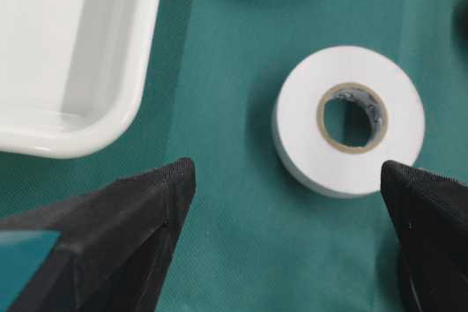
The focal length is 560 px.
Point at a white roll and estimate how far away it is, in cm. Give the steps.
Location: (351, 73)
Opposite edges: (287, 167), (405, 74)
Apparent size = √((405 - 287)² + (167 - 74)²) = 150 px
True size ≈ 7.8 cm
Depth = focal length · true size / apparent size = 560 · 7.8 / 150 = 29.1 cm
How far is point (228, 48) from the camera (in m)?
0.29
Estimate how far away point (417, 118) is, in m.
0.28
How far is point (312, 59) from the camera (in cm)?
27.9
